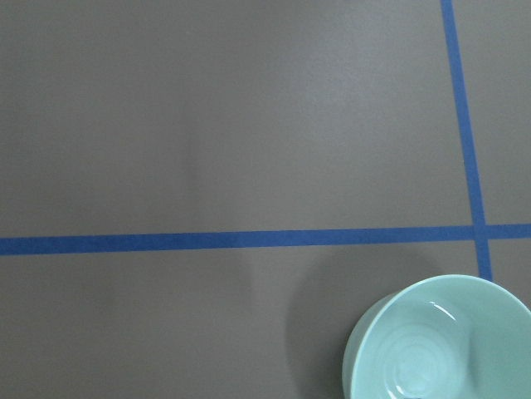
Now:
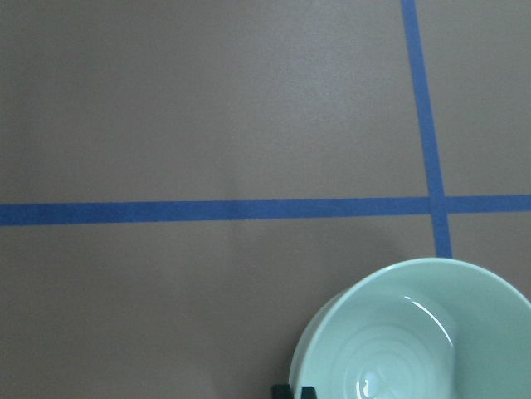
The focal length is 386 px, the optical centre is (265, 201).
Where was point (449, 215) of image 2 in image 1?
[489, 241]
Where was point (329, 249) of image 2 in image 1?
[390, 270]
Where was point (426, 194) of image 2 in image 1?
[470, 222]
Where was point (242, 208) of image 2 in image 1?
[319, 235]
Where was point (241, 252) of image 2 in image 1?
[318, 272]
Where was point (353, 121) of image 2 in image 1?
[409, 161]
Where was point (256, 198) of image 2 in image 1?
[330, 227]
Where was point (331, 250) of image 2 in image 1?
[391, 270]
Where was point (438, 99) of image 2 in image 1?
[480, 139]
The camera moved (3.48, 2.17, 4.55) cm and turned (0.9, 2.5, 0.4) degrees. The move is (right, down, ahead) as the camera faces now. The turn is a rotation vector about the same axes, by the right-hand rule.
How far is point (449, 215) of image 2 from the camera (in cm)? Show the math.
In image 1: (489, 241)
Lens distortion: small
With the camera's turn undone = (489, 241) rotated by (-0.9, -2.5, -0.4) degrees = (468, 245)
Disparity in y = 245 - 215 = 30 px
Pixels from centre = 245 - 201 = 44 px
Depth = (focal length × move down - pixels from centre × move ahead) / disparity = (386 × 2.17 - 44 × 4.55) / 30 = (837.62 - 200.2) / 30 = 637.42 / 30 = 21.2 cm
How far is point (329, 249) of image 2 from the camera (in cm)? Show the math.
In image 1: (390, 270)
Lens distortion: small
With the camera's turn undone = (390, 270) rotated by (-0.9, -2.5, -0.4) degrees = (372, 275)
Disparity in x = 372 - 329 = 43 px
Pixels from centre = 372 - 265 = 107 px
Depth = (focal length × move right - pixels from centre × move ahead) / disparity = (386 × 3.48 - 107 × 4.55) / 43 = (1343.28 - 486.85) / 43 = 856.43 / 43 = 19.9 cm
